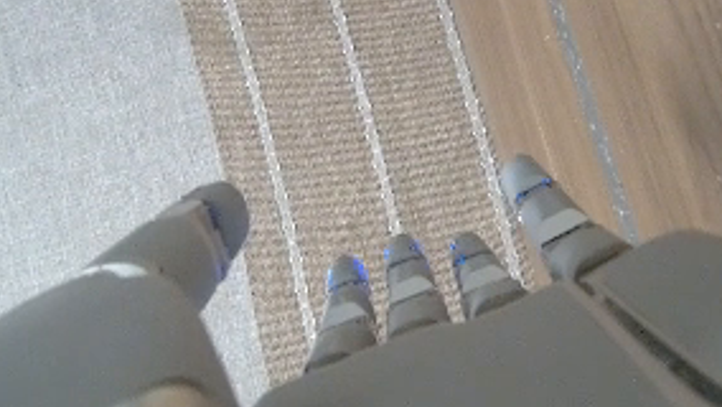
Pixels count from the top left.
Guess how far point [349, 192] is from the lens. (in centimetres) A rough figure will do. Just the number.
59
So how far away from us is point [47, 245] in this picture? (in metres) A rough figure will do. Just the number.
0.62
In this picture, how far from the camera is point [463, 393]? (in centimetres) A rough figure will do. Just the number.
6
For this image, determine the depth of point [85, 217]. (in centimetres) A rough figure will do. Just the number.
61
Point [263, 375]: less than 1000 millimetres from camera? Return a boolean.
True
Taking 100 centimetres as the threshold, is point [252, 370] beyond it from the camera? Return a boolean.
False
